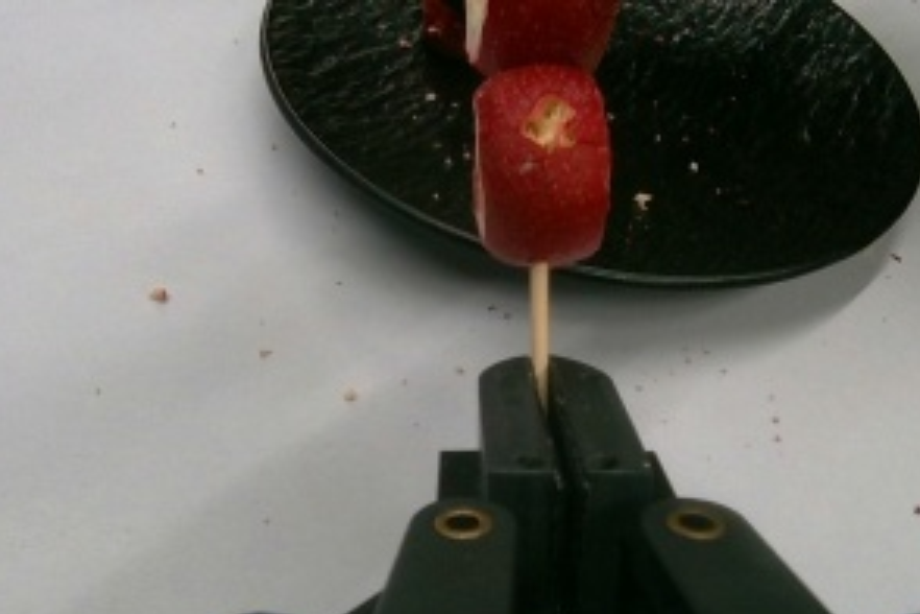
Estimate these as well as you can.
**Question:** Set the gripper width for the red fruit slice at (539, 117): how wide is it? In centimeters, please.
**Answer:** 1.8 cm

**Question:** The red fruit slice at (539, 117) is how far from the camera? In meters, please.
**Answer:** 0.089 m

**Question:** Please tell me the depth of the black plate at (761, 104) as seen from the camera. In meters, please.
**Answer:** 0.227 m

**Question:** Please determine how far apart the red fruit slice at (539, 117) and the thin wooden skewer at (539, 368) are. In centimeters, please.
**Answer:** 3.5 cm

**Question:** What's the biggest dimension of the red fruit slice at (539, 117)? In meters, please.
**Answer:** 0.026 m

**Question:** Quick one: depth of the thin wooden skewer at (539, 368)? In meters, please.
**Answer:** 0.102 m

